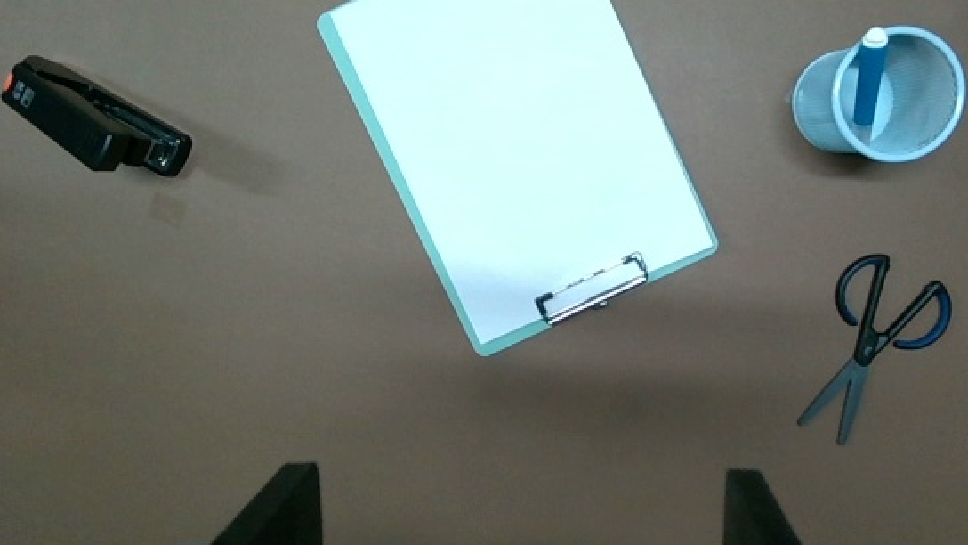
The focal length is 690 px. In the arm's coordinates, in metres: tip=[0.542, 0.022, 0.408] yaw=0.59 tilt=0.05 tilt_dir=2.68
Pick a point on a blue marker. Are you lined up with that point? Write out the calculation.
Blue marker: at (872, 52)
Where the gripper would land: (567, 269)
Error right in the image ≈ 0.201 m
Error up in the image ≈ 0.152 m
Image right, in the arm's axes = (cos(yaw), sin(yaw)) = (cos(0.59), sin(0.59)) = (0.831, 0.556)
Image up, in the arm's axes = (-sin(yaw), cos(yaw)) = (-0.556, 0.831)
Move = error right × image right + error up × image up = 0.201 × (0.831, 0.556) + 0.152 × (-0.556, 0.831) = (0.083, 0.238) m
Goal = tip + move = (0.542, 0.022) + (0.083, 0.238) = (0.625, 0.260) m
Distance to move = √(0.083² + 0.238²) = 0.252 m
Lined up (within 0.02 m)? 0.252 ≥ 0.02, so no
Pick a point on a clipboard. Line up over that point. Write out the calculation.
Clipboard: at (488, 66)
Where the gripper would land: (567, 269)
Error right in the image ≈ -0.062 m
Error up in the image ≈ 0.165 m
Image right, in the arm's axes = (cos(yaw), sin(yaw)) = (cos(0.59), sin(0.59)) = (0.831, 0.556)
Image up, in the arm's axes = (-sin(yaw), cos(yaw)) = (-0.556, 0.831)
Move = error right × image right + error up × image up = -0.062 × (0.831, 0.556) + 0.165 × (-0.556, 0.831) = (-0.143, 0.103) m
Goal = tip + move = (0.542, 0.022) + (-0.143, 0.103) = (0.399, 0.125) m
Distance to move = √((-0.143)² + 0.103²) = 0.176 m
Lined up already (within 0.02 m)? 0.176 ≥ 0.02, so no
